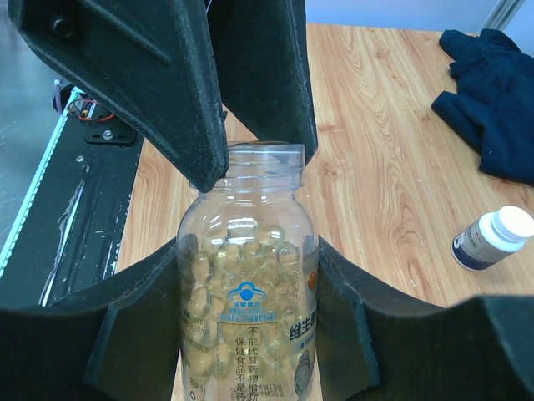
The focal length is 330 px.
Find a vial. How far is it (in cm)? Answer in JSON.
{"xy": [501, 231], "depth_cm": 34.8}
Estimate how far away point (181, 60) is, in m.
0.081
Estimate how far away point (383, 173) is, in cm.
48.3
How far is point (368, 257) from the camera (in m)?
0.405
